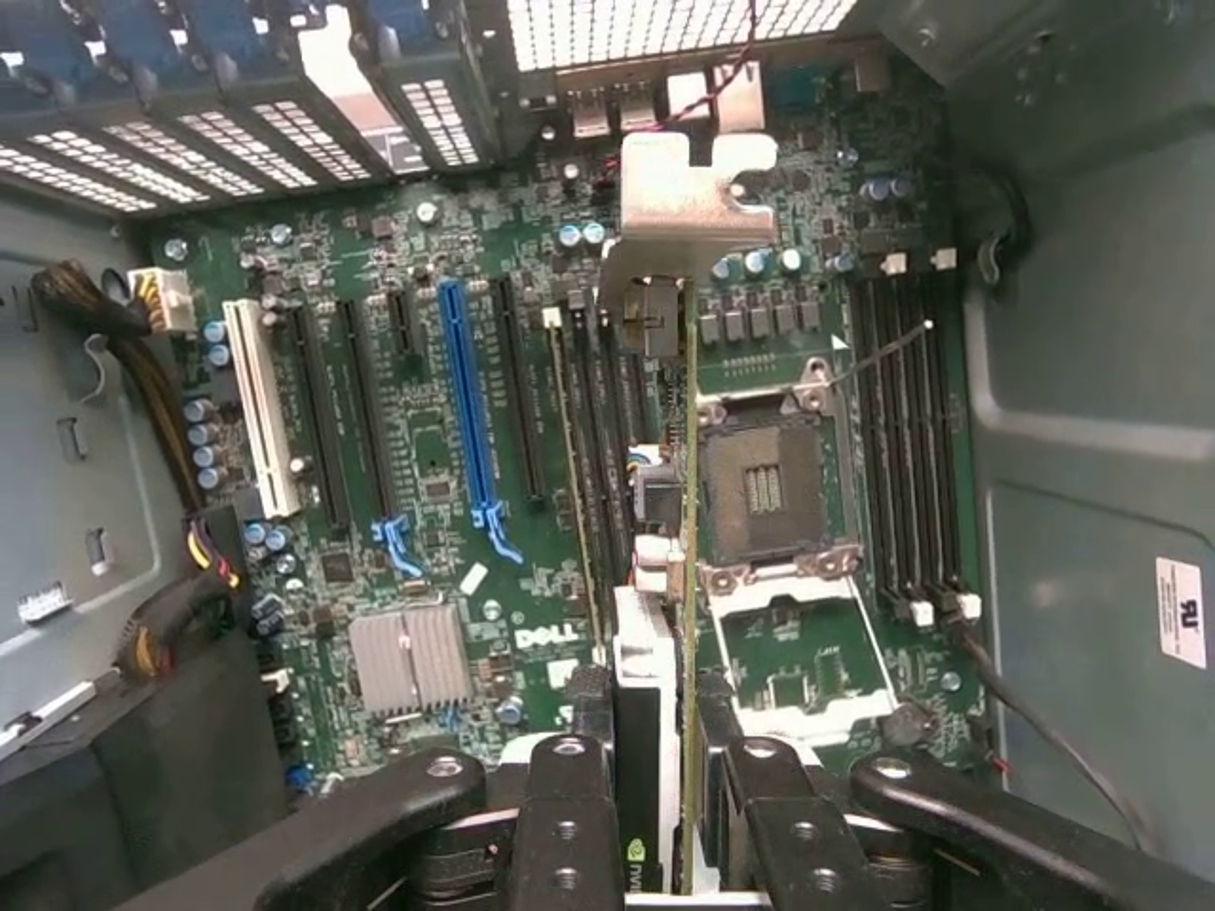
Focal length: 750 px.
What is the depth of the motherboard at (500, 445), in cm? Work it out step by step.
Real size: about 31.9 cm
Endpoints: (197, 468), (964, 412)
Apparent size = sqrt((964 - 197)^2 + (468 - 412)^2) = 769 px
Depth = focal length * real size / apparent size = 750 * 31.9 / 769 = 31.1 cm
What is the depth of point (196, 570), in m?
0.303
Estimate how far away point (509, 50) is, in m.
0.237
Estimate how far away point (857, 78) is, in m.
0.273
